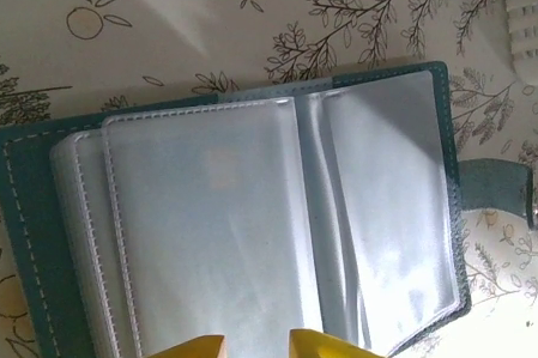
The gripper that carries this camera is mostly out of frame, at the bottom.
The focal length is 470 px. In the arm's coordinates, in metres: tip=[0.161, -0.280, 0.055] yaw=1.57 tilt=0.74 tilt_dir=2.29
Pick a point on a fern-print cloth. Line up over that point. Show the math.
Fern-print cloth: pixel (12, 10)
Going straight down, the gripper lands at: (192, 321)
Offset right in the image: about -0.039 m
Offset up in the image: about 0.075 m
Image right, in the arm's axes = (cos(yaw), sin(yaw)) = (cos(1.57), sin(1.57)) = (0.001, 1.000)
Image up, in the arm's axes = (-sin(yaw), cos(yaw)) = (-1.000, 0.001)
Move = offset right * image right + offset up * image up = -0.039 * (0.001, 1.000) + 0.075 * (-1.000, 0.001) = (-0.075, -0.039) m
New position = tip + move = (0.161, -0.280) + (-0.075, -0.039) = (0.086, -0.319) m
Length of the move = sqrt((-0.075)^2 + (-0.039)^2) = 0.085 m
Lined up already (within 0.02 m)? 0.085 >= 0.02, so no
